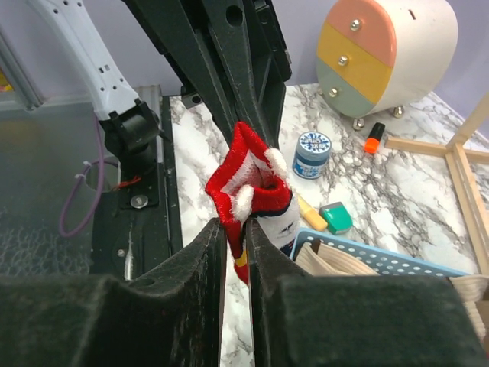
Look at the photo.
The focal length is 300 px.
how much to nudge the hand left or right for the red patterned sock
Answer: Best guess: 0.3 in right.
In this picture, how far from the camera is the red patterned sock?
Answer: It's 5.6 in away.
